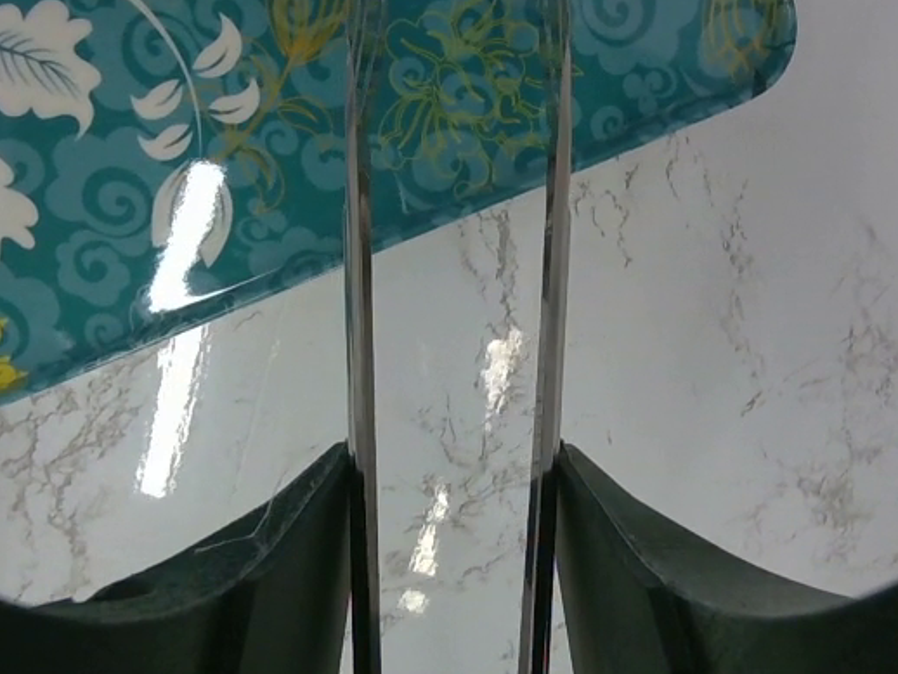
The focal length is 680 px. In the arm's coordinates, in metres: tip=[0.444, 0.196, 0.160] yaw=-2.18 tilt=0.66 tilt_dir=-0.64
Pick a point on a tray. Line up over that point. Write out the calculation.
Tray: pixel (127, 158)
Where the gripper would land: (447, 348)
Gap right in the image ≈ -0.121 m
Gap up in the image ≈ 0.078 m
Image right, in the arm's axes = (cos(yaw), sin(yaw)) = (cos(-2.18), sin(-2.18)) = (-0.572, -0.820)
Image up, in the arm's axes = (-sin(yaw), cos(yaw)) = (0.820, -0.572)
Move = gap right · image right + gap up · image up = -0.121 · (-0.572, -0.820) + 0.078 · (0.820, -0.572) = (0.133, 0.055) m
Target = tip + move = (0.444, 0.196) + (0.133, 0.055) = (0.577, 0.251) m
Distance to move = √(0.133² + 0.055²) = 0.144 m
Lined up before the move (within 0.02 m)? 0.144 ≥ 0.02, so no
